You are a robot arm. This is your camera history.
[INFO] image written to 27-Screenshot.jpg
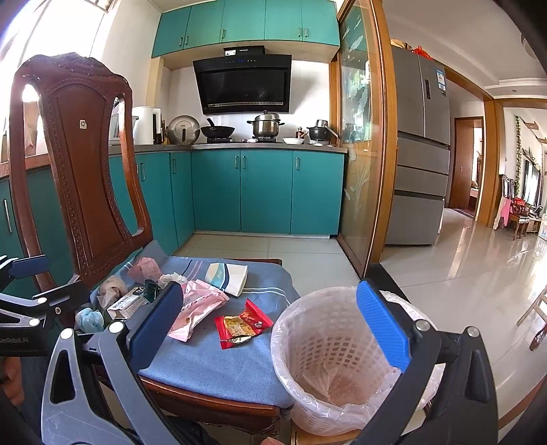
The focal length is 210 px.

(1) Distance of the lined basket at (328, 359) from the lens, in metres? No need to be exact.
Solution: 0.4m
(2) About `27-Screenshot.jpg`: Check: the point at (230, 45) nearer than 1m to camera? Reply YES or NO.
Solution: NO
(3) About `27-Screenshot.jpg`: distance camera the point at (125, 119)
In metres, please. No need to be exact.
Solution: 0.5m
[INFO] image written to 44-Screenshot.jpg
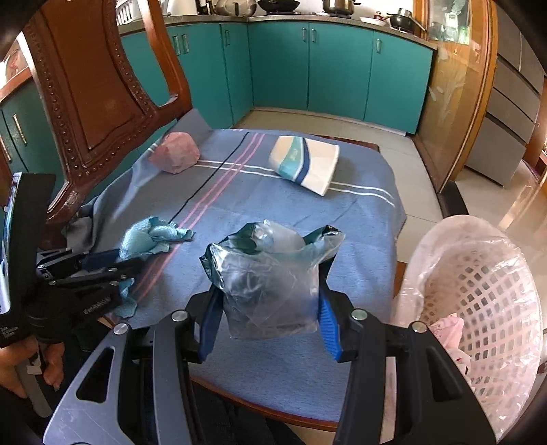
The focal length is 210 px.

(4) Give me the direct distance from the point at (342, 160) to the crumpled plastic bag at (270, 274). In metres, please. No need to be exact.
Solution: 0.3m
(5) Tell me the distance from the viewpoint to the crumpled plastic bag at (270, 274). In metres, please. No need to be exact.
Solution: 0.1m
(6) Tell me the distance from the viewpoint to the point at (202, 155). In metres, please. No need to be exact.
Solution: 0.4m
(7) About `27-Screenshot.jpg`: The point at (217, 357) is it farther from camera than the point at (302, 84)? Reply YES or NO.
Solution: NO
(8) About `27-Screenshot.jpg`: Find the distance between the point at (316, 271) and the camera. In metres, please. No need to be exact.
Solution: 1.4m
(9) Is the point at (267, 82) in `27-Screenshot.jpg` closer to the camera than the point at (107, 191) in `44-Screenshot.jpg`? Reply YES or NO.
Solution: NO
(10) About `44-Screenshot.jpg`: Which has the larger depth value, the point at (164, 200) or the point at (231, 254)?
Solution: The point at (164, 200)
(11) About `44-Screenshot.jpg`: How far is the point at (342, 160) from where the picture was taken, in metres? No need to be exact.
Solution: 0.3m
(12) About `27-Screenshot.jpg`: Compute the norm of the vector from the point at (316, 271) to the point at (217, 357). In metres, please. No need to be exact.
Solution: 1.2m
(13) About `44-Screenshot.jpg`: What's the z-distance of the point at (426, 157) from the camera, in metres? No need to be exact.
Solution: 1.0m
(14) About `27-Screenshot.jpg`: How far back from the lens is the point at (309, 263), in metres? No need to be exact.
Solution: 1.5m
